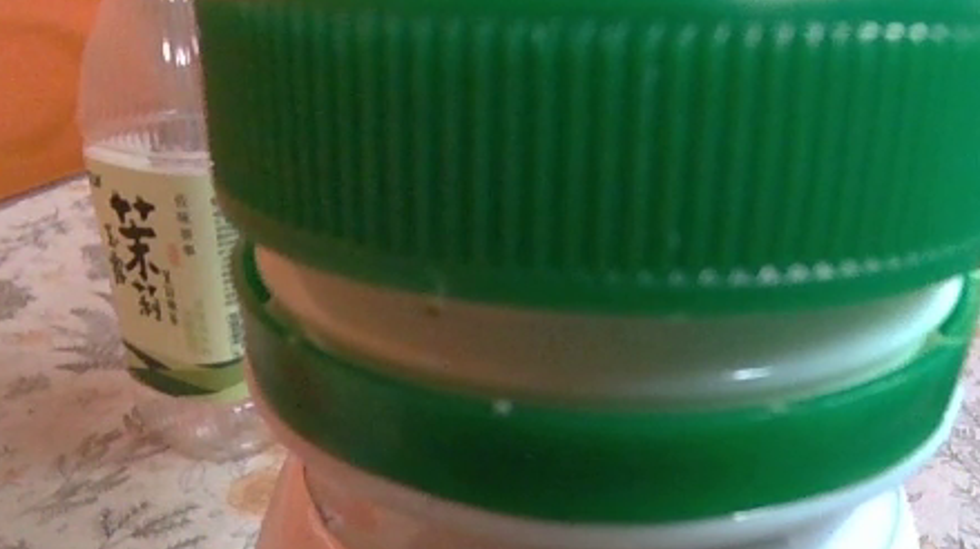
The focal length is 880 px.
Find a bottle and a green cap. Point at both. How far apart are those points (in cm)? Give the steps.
Bottle: at (621, 204), depth ≈ 4.5 cm
Green cap: at (588, 110), depth ≈ 4.3 cm
Gap across the image ≈ 0.5 cm
Depth gap = 4.5 − 4.3 = 0.2 cm
Straight-line distance = √(gap across the image² + depth gap²) = √(0.5² + 0.2²) = 0.5 cm
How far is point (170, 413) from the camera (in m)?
0.336
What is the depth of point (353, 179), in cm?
4.7
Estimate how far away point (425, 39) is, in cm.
4.3
